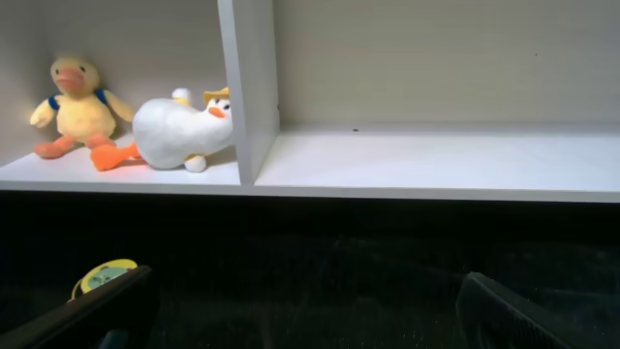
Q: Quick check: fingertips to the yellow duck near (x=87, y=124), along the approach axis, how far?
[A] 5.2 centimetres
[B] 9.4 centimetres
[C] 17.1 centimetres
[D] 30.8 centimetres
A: D
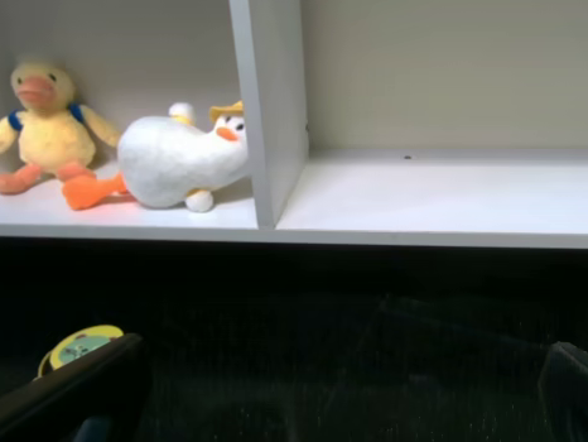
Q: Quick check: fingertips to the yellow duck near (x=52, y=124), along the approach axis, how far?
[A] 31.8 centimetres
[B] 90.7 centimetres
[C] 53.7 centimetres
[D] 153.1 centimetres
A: A
